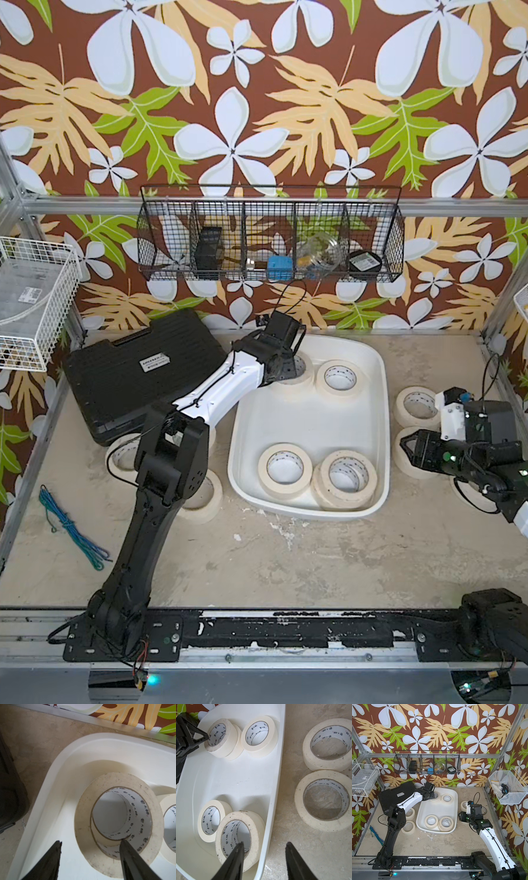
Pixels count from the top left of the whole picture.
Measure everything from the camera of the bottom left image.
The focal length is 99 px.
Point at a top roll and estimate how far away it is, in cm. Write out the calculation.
Pixel: (119, 780)
Endpoints: (77, 843), (159, 803)
Span in the image = sqrt((159 - 77)^2 + (843 - 803)^2) = 91 px
True span ≈ 11.4 cm
Depth = focal length * true span / span in the image = 99 * 11.4 / 91 = 12.4 cm
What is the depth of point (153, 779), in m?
0.19
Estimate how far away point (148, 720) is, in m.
0.25
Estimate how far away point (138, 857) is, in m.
0.07
